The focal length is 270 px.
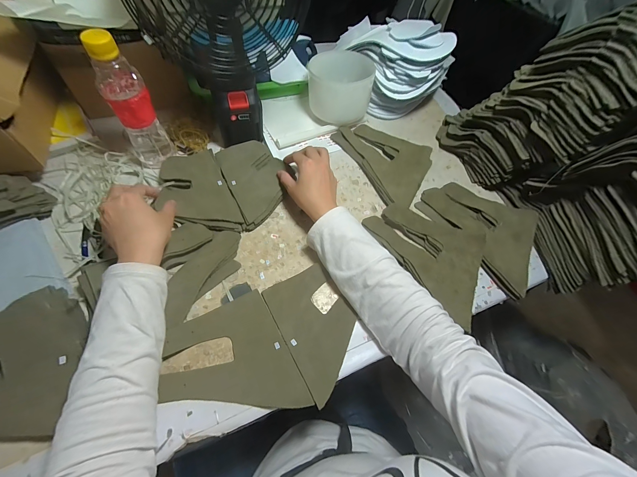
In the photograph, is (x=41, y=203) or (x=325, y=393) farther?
(x=41, y=203)

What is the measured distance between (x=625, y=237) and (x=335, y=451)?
45.8 centimetres

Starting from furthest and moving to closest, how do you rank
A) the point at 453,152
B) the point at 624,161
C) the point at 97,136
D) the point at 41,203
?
the point at 453,152 > the point at 97,136 > the point at 41,203 > the point at 624,161

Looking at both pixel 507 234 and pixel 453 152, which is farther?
pixel 453 152

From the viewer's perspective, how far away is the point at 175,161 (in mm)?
453

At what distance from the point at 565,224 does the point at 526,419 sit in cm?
34.2

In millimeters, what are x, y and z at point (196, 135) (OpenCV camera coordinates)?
(-223, -188, 492)

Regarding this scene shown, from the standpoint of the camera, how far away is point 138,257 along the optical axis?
0.979 feet

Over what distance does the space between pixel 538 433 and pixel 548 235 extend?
352 millimetres

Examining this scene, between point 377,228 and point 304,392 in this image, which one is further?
point 377,228

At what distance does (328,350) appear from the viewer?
34.8 centimetres

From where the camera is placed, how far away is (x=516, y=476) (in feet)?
0.65

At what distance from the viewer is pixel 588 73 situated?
1.093 ft

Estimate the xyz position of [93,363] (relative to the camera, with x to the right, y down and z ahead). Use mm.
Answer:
(-213, 118, 255)

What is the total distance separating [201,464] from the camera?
43.6 cm

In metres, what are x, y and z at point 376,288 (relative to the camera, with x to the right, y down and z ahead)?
(0.074, 0.064, 0.345)

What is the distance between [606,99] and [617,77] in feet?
0.07

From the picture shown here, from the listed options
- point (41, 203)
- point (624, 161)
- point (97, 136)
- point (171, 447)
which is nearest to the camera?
point (171, 447)

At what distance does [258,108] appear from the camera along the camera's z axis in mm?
447

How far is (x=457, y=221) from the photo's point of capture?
45.9 centimetres

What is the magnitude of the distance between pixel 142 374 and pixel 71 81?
478mm

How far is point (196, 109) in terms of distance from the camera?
0.52 m

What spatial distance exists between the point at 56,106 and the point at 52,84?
0.111 feet
